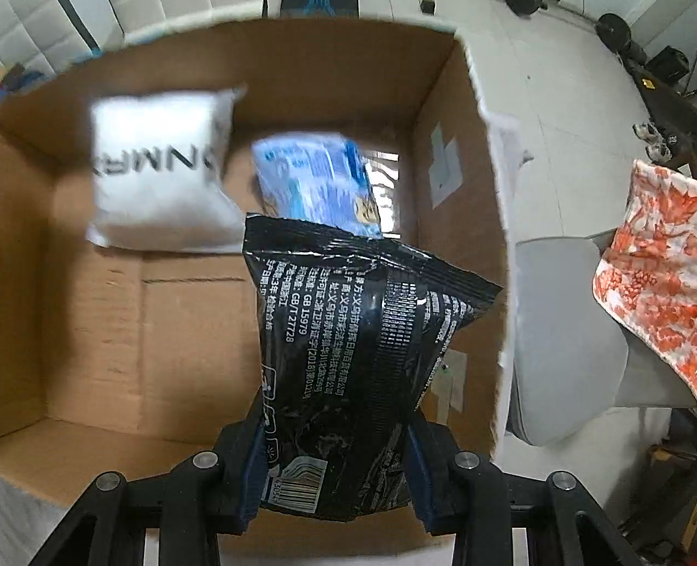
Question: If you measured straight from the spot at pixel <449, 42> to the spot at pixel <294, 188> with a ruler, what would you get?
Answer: roughly 124 mm

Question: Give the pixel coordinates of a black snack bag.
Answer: <354, 365>

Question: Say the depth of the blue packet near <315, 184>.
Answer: It's 187 mm away.

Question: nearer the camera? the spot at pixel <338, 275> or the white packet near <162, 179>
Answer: The spot at pixel <338, 275> sits closer.

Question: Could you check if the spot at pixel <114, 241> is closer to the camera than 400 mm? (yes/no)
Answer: Yes

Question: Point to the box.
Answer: <469, 222>

